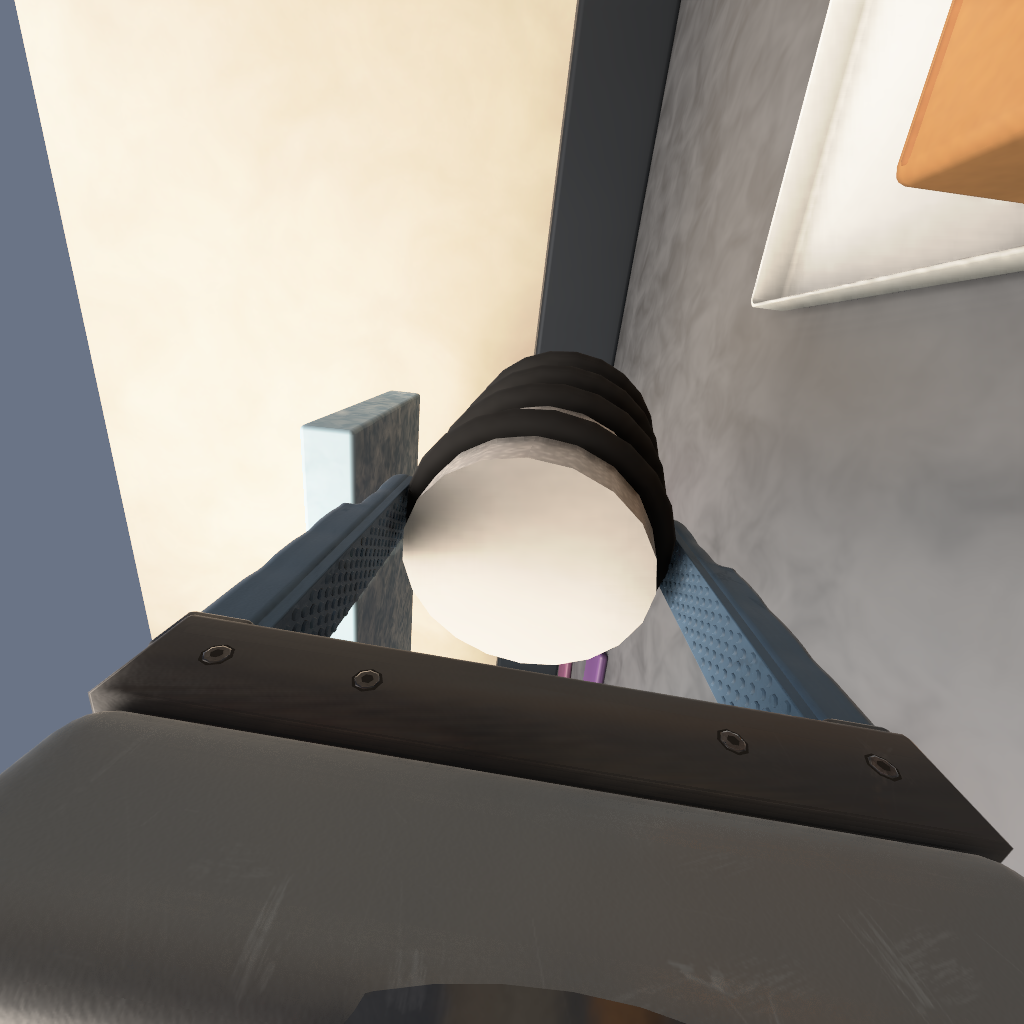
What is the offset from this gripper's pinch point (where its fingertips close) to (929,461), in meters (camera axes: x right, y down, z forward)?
(0.213, -0.031, 0.027)

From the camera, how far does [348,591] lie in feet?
0.451

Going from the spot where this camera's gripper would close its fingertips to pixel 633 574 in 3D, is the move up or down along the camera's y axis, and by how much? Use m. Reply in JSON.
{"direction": "down", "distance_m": 0.019}

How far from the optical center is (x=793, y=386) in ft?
1.153

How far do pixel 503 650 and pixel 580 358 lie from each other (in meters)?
0.165

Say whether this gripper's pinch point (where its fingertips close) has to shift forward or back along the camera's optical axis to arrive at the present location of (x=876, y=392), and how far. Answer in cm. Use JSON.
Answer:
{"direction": "forward", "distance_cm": 6.5}

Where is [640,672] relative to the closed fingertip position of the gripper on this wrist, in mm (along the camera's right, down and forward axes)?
(169, 220, 406)

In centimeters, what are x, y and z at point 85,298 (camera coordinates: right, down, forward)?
(-142.6, -71.4, 146.7)

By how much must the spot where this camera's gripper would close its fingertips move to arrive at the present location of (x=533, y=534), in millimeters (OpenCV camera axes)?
(-3, 4, -48)

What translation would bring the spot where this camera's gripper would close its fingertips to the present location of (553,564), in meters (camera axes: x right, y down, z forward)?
(0.005, 0.016, -0.043)

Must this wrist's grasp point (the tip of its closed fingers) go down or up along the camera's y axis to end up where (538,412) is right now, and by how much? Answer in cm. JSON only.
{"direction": "up", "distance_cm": 4.1}

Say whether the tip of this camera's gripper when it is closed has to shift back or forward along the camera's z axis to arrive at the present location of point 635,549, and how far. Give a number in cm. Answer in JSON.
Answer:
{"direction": "back", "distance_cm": 5.3}

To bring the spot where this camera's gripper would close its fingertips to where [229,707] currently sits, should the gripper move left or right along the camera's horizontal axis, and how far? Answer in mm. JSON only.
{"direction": "left", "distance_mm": 50}

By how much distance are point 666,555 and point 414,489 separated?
0.352ft

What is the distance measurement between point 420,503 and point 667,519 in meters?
0.094

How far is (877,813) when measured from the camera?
61 mm

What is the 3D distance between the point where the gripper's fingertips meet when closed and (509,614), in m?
0.047

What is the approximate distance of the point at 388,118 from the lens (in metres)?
1.305

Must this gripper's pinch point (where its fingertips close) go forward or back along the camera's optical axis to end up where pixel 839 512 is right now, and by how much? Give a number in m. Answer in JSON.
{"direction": "forward", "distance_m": 0.084}

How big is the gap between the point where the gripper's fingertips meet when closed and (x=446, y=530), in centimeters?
5.4
